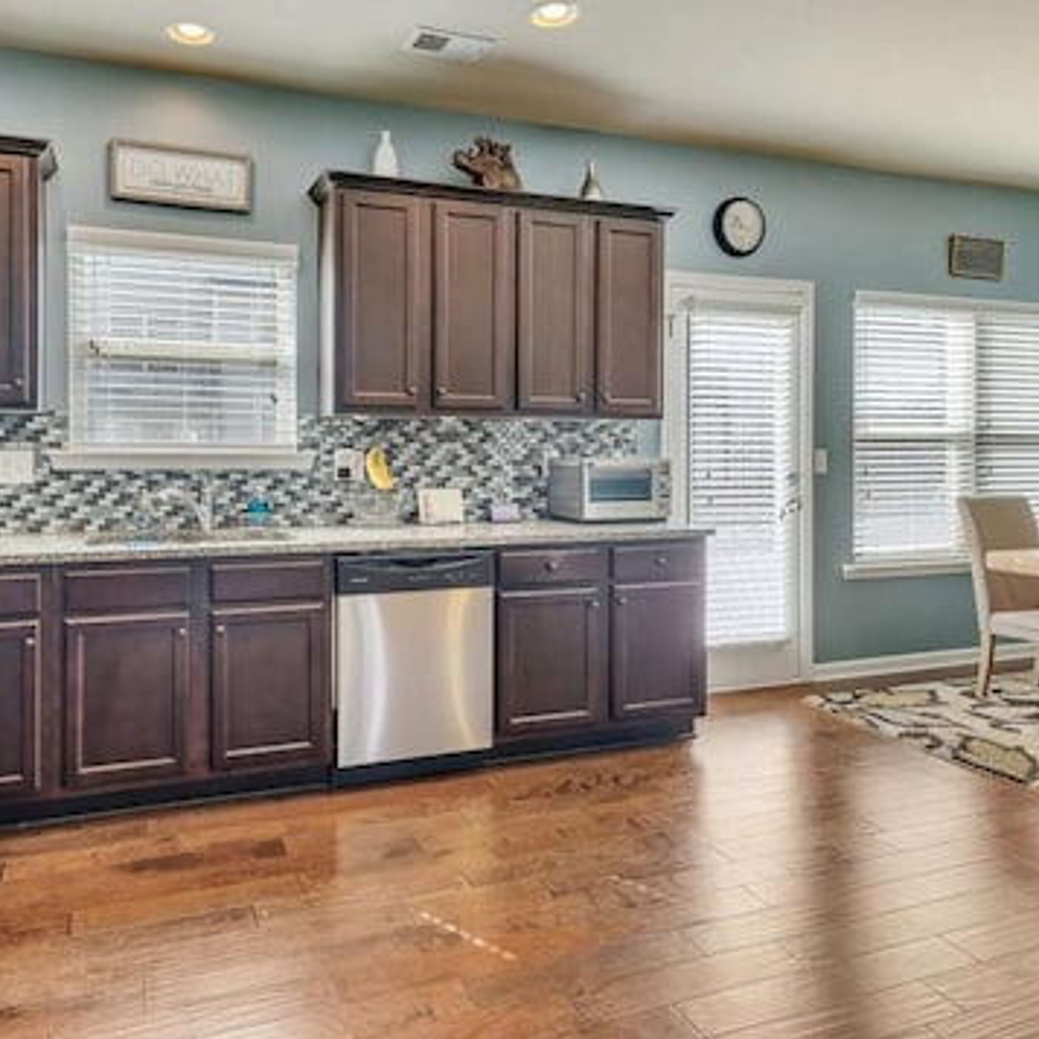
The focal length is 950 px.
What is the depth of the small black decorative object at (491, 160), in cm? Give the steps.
Edges: (452, 163), (516, 163)
Physical size ≈ 28.8 cm
Size in pixels = 516 - 452 = 64 px
Distance from the camera = focal length · physical size / size in pixels = 950 · 28.8 / 64 = 427.5 cm
